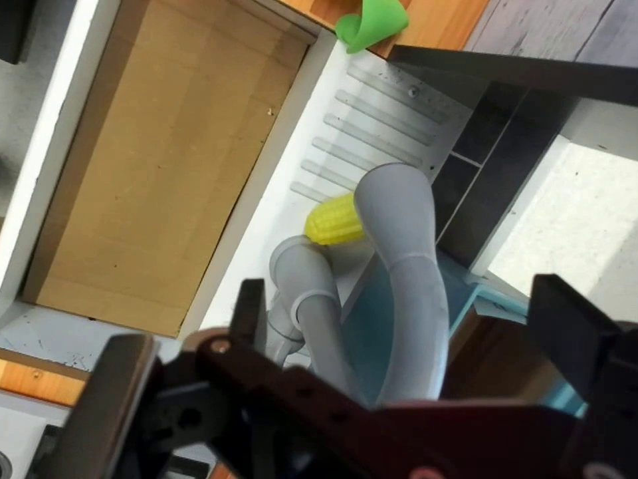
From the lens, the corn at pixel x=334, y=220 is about 35.6cm away.
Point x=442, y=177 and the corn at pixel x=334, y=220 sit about 9.5cm from each other.
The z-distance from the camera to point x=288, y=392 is 8.8cm.
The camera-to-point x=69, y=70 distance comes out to 32.2cm.
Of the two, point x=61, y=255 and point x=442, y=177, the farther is point x=61, y=255.
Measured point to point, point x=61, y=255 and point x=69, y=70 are 18.7cm apart.
